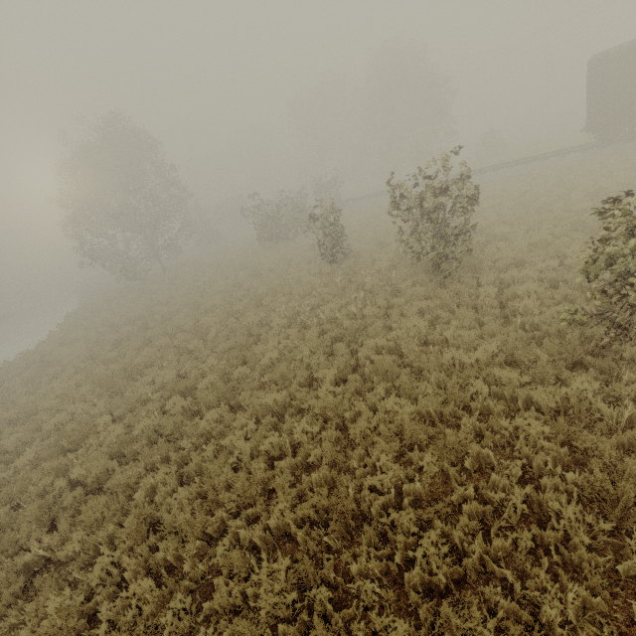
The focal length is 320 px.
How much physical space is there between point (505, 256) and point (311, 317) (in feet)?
22.7

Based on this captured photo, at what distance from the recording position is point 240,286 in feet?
63.1

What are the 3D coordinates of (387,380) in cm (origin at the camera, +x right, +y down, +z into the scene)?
(159, 143, 732)

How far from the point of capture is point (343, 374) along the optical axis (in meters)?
8.22

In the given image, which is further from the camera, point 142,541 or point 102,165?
point 102,165

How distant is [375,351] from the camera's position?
8.59 meters

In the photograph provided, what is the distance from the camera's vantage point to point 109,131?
85.1 ft

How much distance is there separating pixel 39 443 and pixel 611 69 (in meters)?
31.2

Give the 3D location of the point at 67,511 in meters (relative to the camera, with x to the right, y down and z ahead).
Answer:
(-5.36, 4.13, 6.80)

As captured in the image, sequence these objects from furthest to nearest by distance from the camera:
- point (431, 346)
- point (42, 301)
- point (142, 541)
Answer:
point (42, 301), point (431, 346), point (142, 541)

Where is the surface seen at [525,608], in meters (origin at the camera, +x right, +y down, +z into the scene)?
(2.31, 3.25, 3.55)

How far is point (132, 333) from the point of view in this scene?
55.0 ft

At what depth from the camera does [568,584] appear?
10.2 ft

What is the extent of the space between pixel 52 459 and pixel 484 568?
10.00 metres

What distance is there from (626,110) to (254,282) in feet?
75.7

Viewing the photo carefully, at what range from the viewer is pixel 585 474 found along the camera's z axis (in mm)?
4242

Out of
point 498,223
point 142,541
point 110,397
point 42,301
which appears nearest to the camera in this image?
point 142,541

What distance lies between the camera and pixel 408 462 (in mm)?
5605

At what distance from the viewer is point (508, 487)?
445 cm

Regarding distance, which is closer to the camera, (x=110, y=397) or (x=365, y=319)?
(x=365, y=319)

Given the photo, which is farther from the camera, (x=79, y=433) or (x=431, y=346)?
(x=79, y=433)

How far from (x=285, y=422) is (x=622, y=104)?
2497cm
